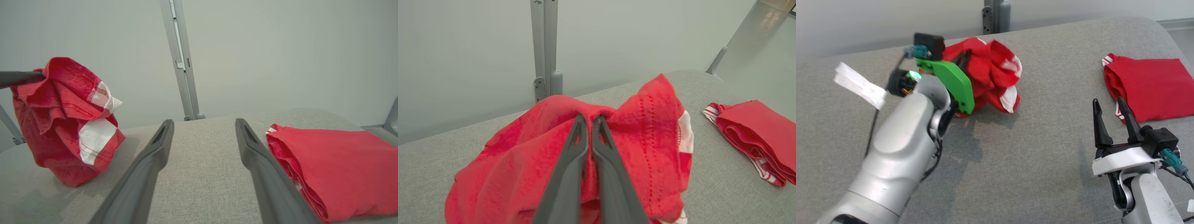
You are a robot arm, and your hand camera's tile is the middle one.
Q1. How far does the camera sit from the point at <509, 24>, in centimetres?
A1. 46.3 cm

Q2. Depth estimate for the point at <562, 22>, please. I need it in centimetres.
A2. 54.0 cm

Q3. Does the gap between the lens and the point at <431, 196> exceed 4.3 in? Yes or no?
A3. yes

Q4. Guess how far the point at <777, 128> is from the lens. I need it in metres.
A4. 0.400 m

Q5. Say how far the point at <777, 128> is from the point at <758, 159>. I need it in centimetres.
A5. 11.0 cm

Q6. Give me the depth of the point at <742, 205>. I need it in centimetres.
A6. 29.7 cm

